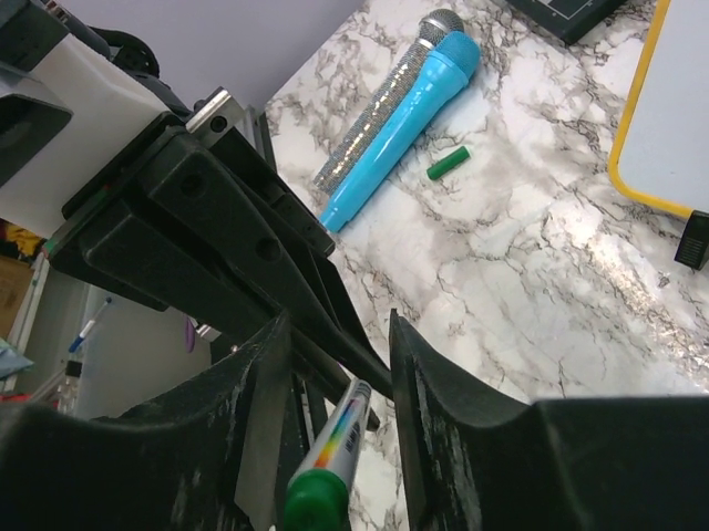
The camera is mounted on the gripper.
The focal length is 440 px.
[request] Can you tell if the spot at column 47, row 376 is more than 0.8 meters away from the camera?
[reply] Yes
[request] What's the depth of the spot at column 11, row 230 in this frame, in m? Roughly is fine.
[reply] 2.26 meters
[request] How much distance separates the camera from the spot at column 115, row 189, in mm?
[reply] 133 millimeters
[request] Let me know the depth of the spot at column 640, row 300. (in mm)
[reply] 266 millimeters
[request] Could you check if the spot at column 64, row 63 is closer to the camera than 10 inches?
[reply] Yes
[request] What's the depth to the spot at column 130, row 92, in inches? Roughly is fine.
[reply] 5 inches
